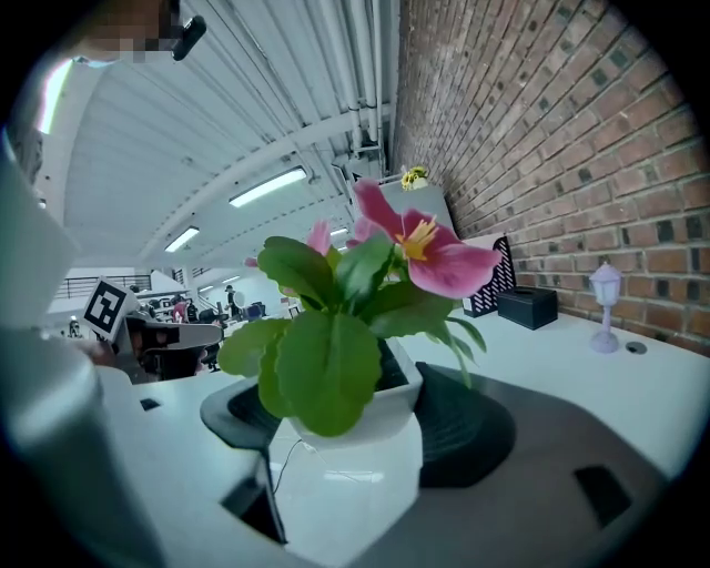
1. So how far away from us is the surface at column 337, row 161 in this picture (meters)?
roughly 2.168 m
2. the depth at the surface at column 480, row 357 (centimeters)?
roughly 37.7 cm
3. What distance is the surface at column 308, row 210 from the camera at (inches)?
roughly 154.6 in
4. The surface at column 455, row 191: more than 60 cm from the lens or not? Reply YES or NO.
YES
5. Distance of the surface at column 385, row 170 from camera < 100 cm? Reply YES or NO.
NO
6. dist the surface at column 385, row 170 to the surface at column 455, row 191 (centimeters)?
roughly 182.9 cm
